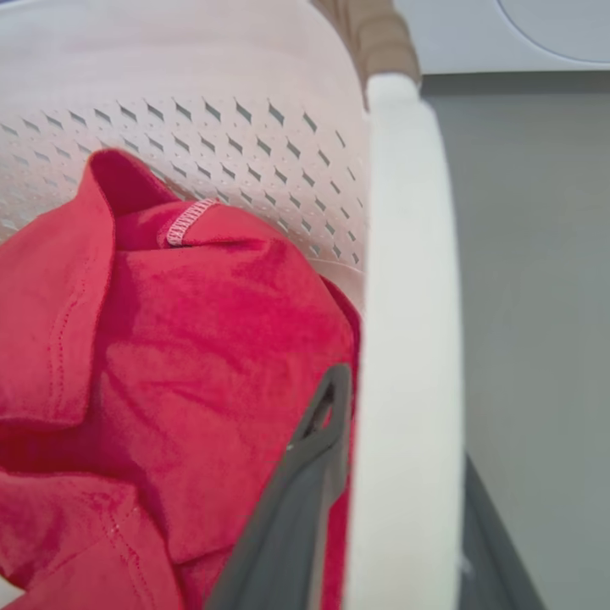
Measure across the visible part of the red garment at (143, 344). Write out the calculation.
Real span ≈ 14.7 cm
Opposite edges: (0, 572), (230, 207)
Apparent span = √((230 − 0)² + (572 − 207)²) = 431 px
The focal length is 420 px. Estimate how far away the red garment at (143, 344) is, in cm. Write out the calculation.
Distance = focal length × real span ÷ apparent span = 420 × 14.7 ÷ 431 = 14.3 cm
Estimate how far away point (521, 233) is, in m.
0.201
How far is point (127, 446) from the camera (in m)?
0.138
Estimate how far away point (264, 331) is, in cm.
14.6
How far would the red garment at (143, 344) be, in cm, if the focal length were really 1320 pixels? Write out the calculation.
Distance = focal length × real span ÷ apparent span = 1320 × 14.7 ÷ 431 = 45.0 cm
